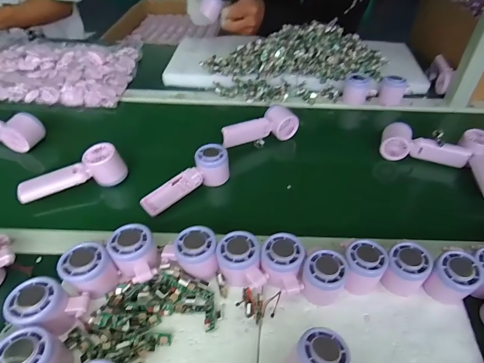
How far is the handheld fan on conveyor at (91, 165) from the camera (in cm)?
55.4
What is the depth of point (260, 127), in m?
0.633
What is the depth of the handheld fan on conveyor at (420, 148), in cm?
64.3
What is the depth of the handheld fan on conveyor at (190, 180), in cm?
56.7
